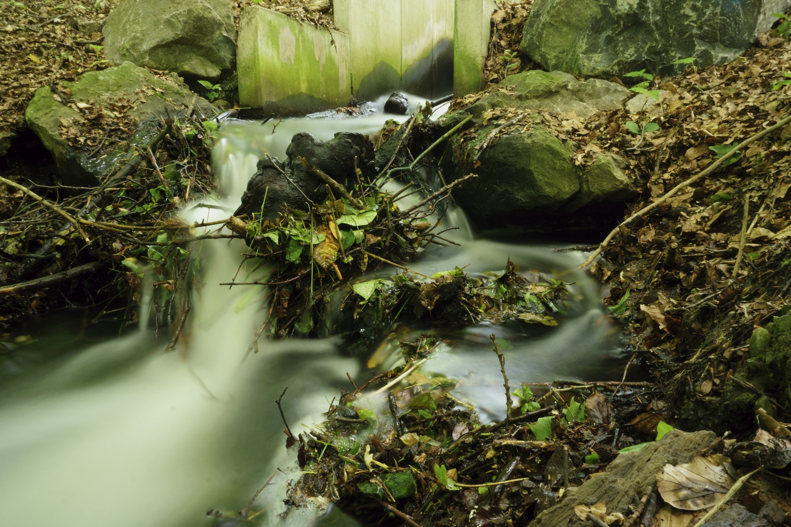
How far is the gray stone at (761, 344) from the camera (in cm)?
188.2
